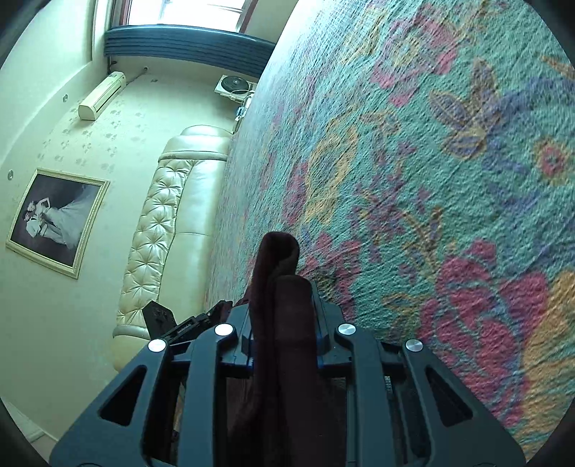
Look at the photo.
Q: Which sits in front relative to the camera, the point at x=206, y=140 or the point at x=189, y=203?
A: The point at x=189, y=203.
Q: Which sits in front relative to the camera, the point at x=234, y=94 or the point at x=293, y=317?
A: The point at x=293, y=317.
Q: Which sits in front relative to the camera, the point at x=102, y=198 or the point at x=116, y=354?
A: The point at x=116, y=354.
